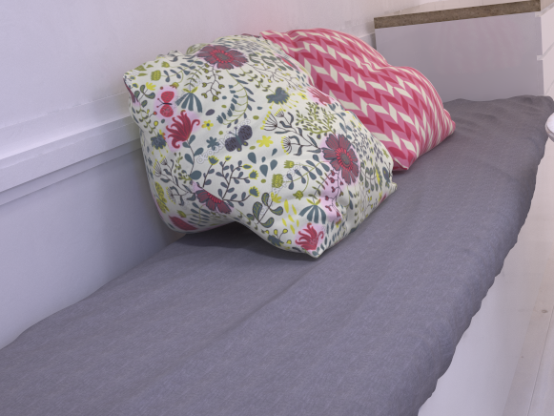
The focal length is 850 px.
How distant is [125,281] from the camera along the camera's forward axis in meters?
1.66

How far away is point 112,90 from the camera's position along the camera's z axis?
6.01 ft

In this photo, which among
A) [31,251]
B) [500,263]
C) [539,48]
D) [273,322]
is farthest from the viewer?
[539,48]

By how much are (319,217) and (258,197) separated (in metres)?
0.13

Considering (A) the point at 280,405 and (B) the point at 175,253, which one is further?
(B) the point at 175,253

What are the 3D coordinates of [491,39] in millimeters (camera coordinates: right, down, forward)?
(844, -663, 3368)

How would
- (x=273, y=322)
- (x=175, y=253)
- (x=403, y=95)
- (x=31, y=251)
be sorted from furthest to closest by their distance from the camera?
(x=403, y=95), (x=175, y=253), (x=31, y=251), (x=273, y=322)

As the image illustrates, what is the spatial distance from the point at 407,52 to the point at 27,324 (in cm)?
235

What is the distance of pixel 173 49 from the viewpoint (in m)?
2.07

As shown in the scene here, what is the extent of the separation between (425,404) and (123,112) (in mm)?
950

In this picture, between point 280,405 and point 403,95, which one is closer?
point 280,405

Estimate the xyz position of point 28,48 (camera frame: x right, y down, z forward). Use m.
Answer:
(-0.47, -0.30, 1.57)

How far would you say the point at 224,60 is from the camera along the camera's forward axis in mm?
1819

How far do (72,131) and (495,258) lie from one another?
0.87m

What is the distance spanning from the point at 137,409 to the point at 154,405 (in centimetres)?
2

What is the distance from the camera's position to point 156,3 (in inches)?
79.0

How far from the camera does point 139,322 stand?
1.44m

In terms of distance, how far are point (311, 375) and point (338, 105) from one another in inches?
34.9

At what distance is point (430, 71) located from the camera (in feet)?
11.5

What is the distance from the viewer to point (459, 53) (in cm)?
343

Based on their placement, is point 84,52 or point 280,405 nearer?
point 280,405

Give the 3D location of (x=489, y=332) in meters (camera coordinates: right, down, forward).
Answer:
(0.45, 0.26, 1.81)

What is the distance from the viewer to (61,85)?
166cm
